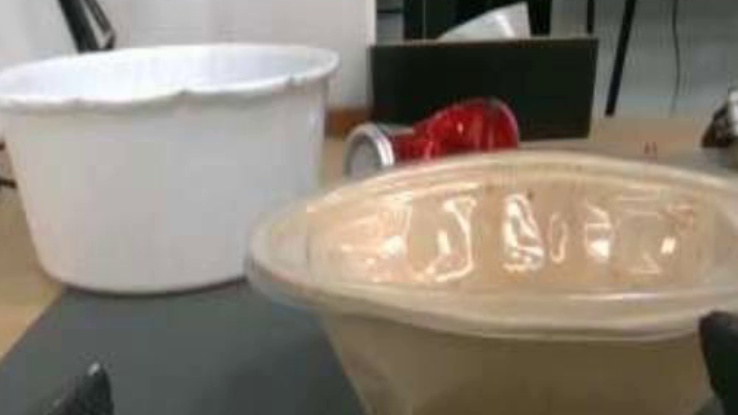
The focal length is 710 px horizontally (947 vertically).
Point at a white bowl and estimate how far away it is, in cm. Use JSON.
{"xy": [149, 152], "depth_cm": 38.3}
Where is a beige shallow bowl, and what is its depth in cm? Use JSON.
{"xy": [510, 298], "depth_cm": 20.5}
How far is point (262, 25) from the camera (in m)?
0.777
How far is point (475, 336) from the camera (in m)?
0.217
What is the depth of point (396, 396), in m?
0.242
